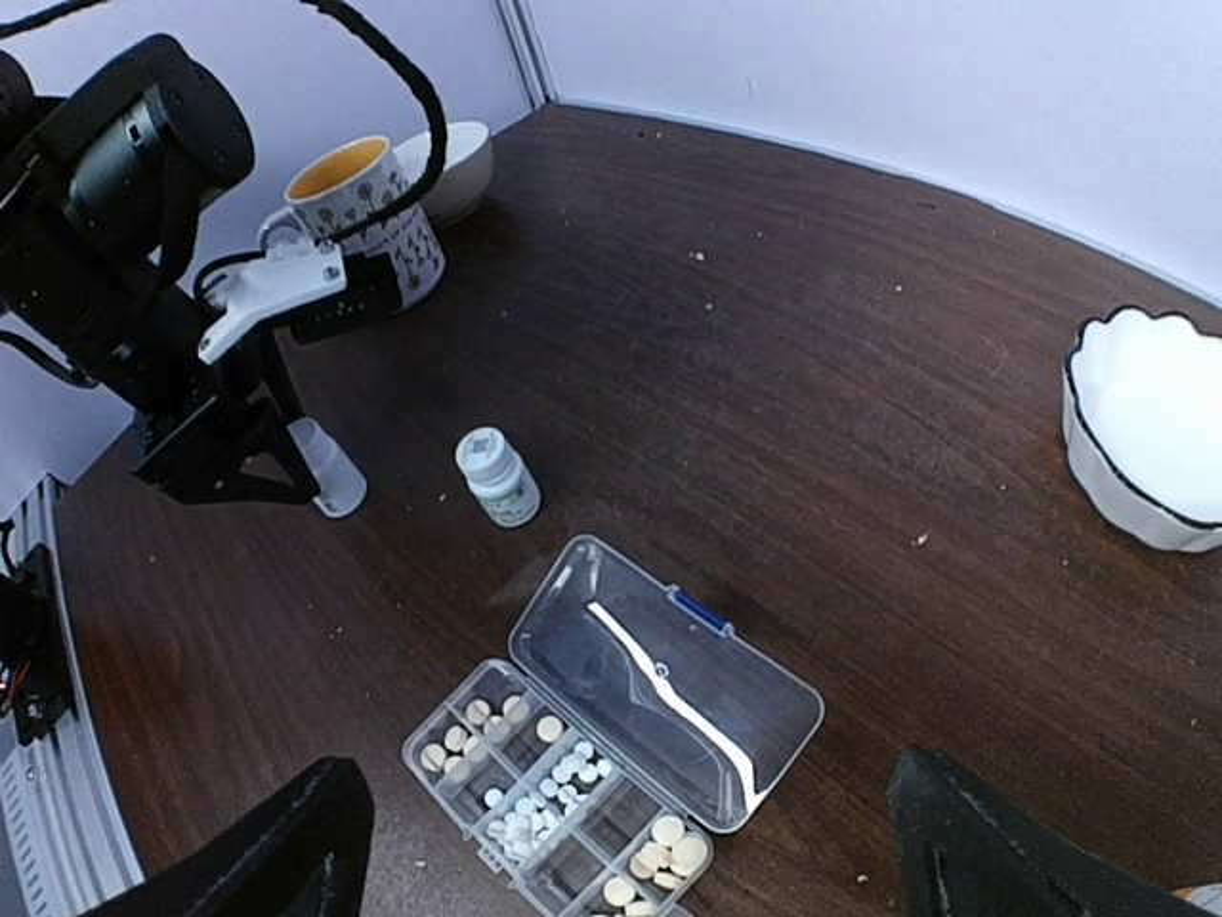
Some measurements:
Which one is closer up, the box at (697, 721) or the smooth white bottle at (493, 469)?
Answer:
The box
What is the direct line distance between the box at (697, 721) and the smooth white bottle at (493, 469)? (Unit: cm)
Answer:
14.5 cm
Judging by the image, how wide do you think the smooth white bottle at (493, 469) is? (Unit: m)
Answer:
0.028 m
